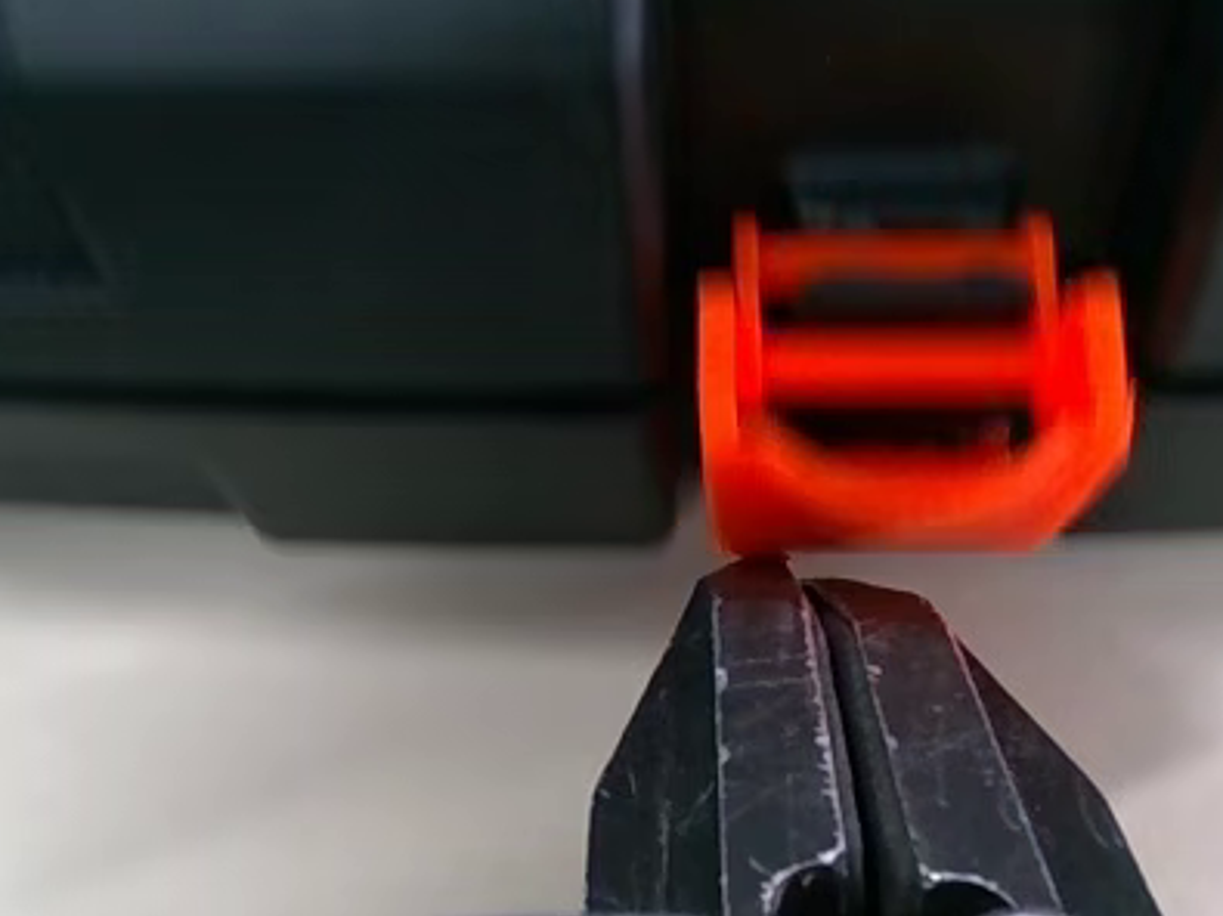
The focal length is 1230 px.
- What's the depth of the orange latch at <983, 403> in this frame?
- 3 in
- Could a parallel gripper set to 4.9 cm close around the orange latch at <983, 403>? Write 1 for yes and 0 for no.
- 1
